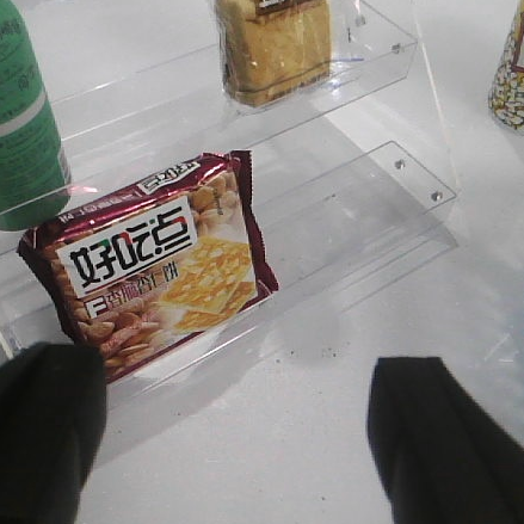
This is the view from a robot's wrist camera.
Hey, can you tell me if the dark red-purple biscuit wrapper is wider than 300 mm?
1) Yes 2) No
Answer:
2
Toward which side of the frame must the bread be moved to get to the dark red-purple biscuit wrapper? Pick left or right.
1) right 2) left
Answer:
2
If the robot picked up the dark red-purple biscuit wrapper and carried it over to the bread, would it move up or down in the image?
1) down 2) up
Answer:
2
